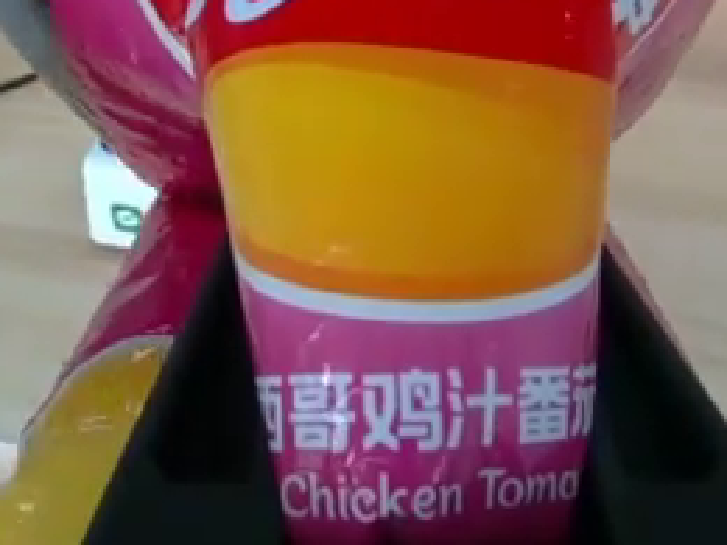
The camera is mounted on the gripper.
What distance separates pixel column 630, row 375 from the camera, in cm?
8.7 centimetres, roughly.
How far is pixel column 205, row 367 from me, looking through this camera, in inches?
Its depth is about 3.5 inches.
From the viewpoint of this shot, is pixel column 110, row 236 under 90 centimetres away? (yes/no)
yes
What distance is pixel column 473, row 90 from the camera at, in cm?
6.4 centimetres or so.
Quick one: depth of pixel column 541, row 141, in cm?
The depth is 6.7 centimetres.
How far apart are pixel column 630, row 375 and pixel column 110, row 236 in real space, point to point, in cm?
Somewhere around 42.8 centimetres.
